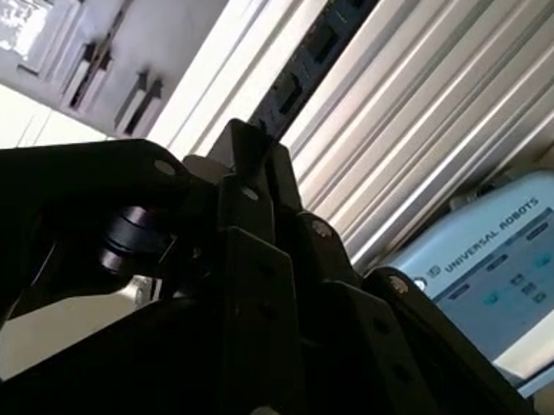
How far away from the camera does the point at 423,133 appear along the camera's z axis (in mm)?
401

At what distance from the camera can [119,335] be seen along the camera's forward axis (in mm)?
78

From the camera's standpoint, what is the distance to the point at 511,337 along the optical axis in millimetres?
492

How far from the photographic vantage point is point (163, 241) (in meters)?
0.106

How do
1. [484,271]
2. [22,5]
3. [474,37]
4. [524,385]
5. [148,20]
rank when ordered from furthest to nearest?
1. [524,385]
2. [484,271]
3. [474,37]
4. [148,20]
5. [22,5]

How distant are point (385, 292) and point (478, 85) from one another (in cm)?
30.7

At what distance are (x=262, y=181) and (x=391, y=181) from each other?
0.977 ft

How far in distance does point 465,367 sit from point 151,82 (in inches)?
11.12

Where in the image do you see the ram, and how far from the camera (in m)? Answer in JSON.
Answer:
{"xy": [331, 35], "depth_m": 0.144}

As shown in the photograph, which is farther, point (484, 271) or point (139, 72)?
point (484, 271)

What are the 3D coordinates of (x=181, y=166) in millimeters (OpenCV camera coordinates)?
(-19, -8, 113)

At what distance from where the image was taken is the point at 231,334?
0.075 metres

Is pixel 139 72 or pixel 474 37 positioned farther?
pixel 474 37

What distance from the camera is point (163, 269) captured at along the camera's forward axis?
0.108 metres

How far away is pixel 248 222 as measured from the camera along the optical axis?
10.8 centimetres

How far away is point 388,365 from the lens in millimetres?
86

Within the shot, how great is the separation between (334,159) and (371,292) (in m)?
0.287

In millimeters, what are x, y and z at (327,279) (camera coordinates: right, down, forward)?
(9, 14, 110)
